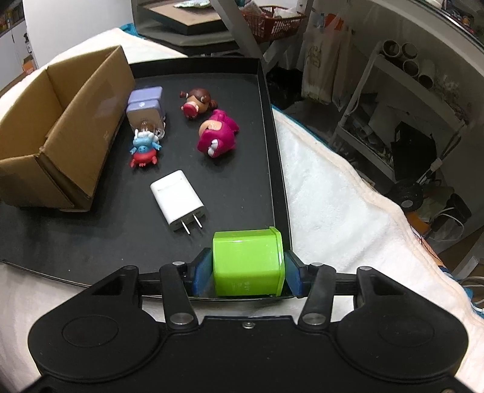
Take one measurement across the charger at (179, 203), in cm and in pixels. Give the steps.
Real size ≈ 3.5 cm
Opposite edges: (162, 212), (197, 195)
Size in the image = √((197 − 162)² + (212 − 195)²) = 39 px
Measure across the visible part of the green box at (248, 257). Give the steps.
Real size ≈ 4.3 cm
Opposite edges: (248, 230), (249, 295)
Size in the image = √((249 − 248)² + (295 − 230)²) = 65 px
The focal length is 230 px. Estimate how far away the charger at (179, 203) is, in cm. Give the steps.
Distance from the camera = focal length × real size ÷ size in the image = 230 × 3.5 ÷ 39 = 20.6 cm
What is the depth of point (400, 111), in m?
0.560
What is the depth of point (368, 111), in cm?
57.9
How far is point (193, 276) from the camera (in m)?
0.095
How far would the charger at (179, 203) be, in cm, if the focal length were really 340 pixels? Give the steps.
Distance from the camera = focal length × real size ÷ size in the image = 340 × 3.5 ÷ 39 = 30.5 cm
